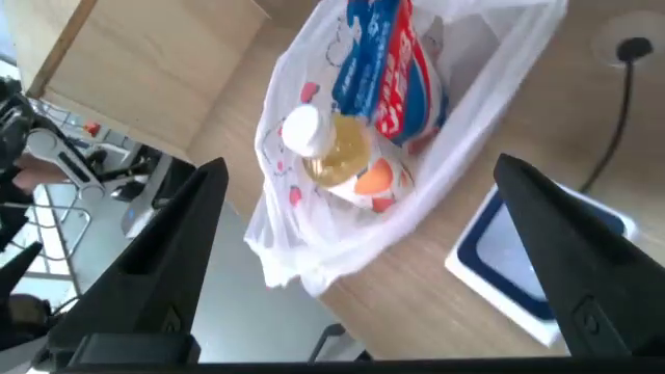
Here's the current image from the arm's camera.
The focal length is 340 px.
what's the real distance the spot at column 329, row 19 to the spot at column 555, row 46
Answer: 22.4 cm
The spot at column 555, row 46 closer than the spot at column 185, row 295?
Answer: nope
Guess how far the spot at column 196, row 221 is from the lens.
Answer: 9.9 cm
Give the depth of the spot at column 418, row 68 relative to the camera.
Answer: 34.3 cm
What depth would a depth sensor at the camera report for the spot at column 572, row 294?
Answer: 8.4 cm
What distance separates the spot at column 329, row 19 from the camera?
Answer: 31.3 cm
Has the spot at column 343, row 30 got more than 50 cm of space between it and the camera?
Answer: nope
